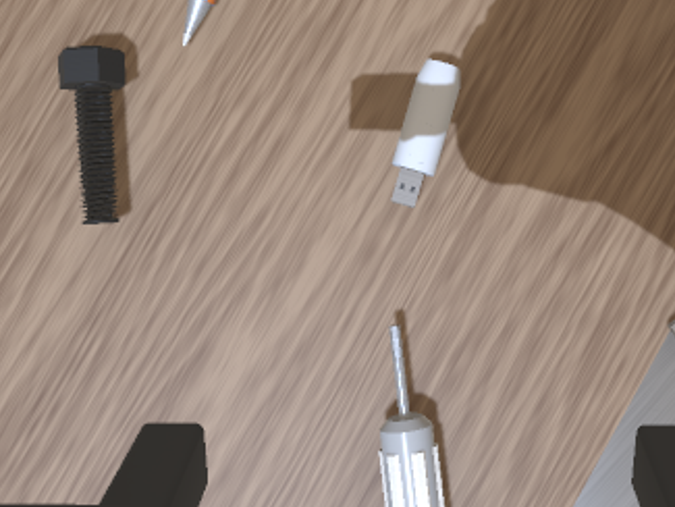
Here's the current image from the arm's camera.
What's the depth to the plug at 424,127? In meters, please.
0.279 m.
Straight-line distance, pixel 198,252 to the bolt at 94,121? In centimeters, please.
5.4 cm.
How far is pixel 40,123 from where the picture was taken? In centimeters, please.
30.4 cm.
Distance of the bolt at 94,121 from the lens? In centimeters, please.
28.8 cm.
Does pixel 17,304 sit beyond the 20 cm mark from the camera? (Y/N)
Y.
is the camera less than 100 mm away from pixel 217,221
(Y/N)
N.
